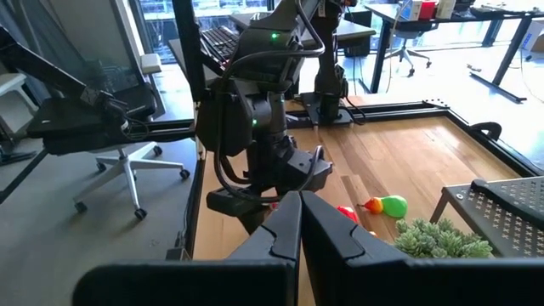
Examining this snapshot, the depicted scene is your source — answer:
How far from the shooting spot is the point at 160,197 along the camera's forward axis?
174.8cm

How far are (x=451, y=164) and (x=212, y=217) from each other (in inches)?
22.52

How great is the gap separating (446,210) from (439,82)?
326.9cm

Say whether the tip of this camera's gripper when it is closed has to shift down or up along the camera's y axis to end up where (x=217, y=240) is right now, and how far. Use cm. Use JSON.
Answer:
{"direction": "down", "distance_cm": 14.2}

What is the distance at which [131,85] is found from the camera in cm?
169.4

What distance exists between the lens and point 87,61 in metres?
1.59

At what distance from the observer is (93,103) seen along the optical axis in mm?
691

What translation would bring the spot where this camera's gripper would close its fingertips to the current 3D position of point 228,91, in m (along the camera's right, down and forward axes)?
(-0.059, -0.079, 0.161)

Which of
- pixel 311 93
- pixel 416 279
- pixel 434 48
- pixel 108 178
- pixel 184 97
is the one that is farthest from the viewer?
pixel 434 48

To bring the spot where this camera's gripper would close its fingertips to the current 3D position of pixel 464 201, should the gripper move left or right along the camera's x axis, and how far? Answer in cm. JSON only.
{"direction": "right", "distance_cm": 25.4}

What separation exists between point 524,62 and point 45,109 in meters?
4.96

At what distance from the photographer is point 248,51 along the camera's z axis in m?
0.32

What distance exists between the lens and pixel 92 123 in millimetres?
1343

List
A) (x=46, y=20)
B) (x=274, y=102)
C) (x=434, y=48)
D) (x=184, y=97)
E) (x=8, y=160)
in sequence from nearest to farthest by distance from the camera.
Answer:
(x=274, y=102), (x=46, y=20), (x=8, y=160), (x=184, y=97), (x=434, y=48)

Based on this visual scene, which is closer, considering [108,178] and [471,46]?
[108,178]

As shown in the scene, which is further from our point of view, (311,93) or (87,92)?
(311,93)

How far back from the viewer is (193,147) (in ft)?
7.13

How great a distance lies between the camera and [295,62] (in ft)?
1.03

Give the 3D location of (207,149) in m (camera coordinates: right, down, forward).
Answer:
(-0.074, -0.004, 0.290)

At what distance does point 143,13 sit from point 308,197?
13.127 feet

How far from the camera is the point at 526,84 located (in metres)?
3.04

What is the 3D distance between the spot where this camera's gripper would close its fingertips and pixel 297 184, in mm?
230

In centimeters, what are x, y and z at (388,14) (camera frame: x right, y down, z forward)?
(98.2, -122.0, 241.7)

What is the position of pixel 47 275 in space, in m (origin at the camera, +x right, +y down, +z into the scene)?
(-1.133, 0.604, 1.334)

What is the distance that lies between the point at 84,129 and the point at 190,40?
1.05m

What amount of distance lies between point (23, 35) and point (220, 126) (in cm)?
178.3

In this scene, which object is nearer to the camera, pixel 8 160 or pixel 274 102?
pixel 274 102
